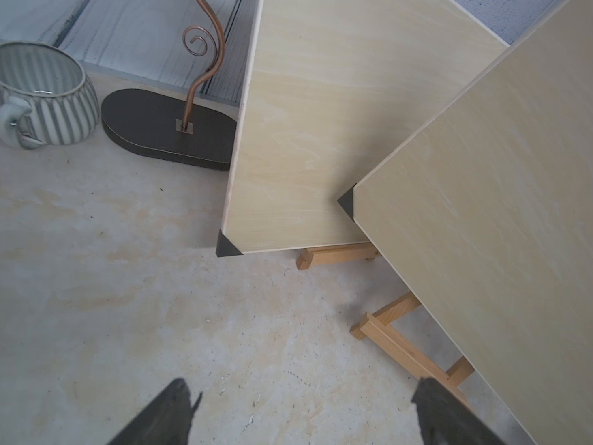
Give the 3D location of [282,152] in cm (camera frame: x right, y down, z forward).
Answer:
(-1.3, -6.1, 26.0)

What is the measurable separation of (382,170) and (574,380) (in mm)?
240

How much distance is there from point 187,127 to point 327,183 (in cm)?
26.3

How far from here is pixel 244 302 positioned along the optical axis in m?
0.35

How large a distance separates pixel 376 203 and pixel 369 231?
1.17 inches

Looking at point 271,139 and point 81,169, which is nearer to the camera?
point 271,139

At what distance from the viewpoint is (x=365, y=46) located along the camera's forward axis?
23.7 centimetres

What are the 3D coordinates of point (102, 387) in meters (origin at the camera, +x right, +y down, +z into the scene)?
(-0.181, 0.144, 0.247)

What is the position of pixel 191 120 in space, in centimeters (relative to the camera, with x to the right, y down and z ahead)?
(-17.1, -15.4, 45.0)

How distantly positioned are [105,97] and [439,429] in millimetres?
499

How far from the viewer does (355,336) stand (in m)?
0.40

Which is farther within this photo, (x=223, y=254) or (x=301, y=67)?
(x=223, y=254)

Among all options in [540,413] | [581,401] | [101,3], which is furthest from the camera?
[101,3]

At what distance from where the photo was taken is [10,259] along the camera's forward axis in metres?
0.27

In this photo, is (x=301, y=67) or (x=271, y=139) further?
(x=271, y=139)

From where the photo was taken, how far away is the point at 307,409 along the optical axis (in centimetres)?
32.0

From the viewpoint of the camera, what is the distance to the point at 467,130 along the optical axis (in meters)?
0.21

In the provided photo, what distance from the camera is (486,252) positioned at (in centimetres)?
23.0

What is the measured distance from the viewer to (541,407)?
0.863 ft

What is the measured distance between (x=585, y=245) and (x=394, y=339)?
227 mm

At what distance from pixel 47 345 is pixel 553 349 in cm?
45.1

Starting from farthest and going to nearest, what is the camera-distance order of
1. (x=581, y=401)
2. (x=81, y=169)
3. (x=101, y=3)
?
(x=101, y=3) > (x=81, y=169) > (x=581, y=401)

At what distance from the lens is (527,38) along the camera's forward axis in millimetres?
172
